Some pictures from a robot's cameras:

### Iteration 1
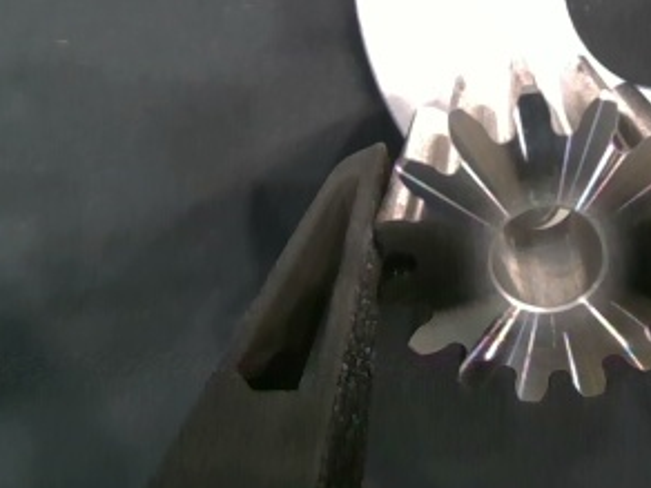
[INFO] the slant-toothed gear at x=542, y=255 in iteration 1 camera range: 10.3 cm

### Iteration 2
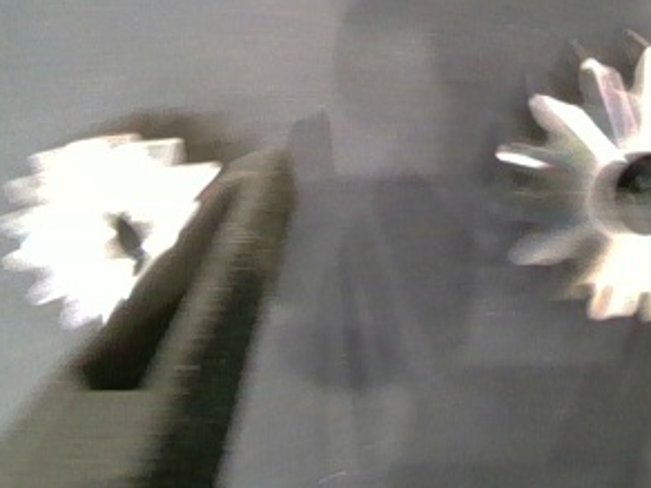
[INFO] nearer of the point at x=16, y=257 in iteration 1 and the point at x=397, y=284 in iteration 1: the point at x=397, y=284 in iteration 1
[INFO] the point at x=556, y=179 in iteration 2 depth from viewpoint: 13.0 cm
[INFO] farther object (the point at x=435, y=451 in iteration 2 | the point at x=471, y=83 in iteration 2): the point at x=435, y=451 in iteration 2
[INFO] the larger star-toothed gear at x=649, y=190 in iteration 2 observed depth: 12.6 cm
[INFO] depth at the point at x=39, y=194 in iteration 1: 18.8 cm
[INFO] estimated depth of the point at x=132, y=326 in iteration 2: 9.1 cm
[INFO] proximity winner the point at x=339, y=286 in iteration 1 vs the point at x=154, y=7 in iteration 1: the point at x=339, y=286 in iteration 1
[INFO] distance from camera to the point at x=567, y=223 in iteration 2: 13.0 cm
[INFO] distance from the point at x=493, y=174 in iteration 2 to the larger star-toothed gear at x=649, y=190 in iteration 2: 3.5 cm
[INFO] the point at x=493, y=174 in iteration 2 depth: 15.1 cm
